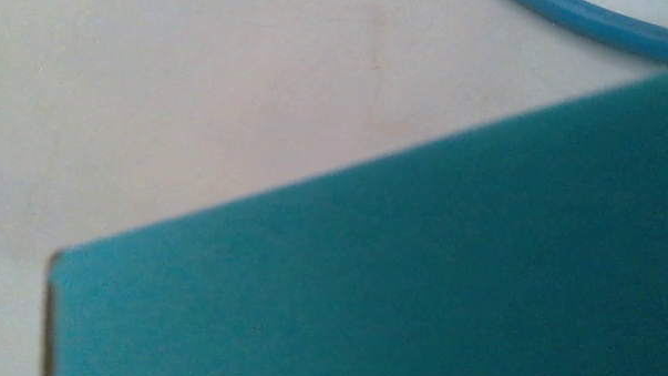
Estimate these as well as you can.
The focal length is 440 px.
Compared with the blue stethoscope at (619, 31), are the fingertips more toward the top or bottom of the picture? bottom
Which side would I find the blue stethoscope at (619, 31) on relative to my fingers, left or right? right
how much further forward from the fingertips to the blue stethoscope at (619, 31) roughly 69 mm
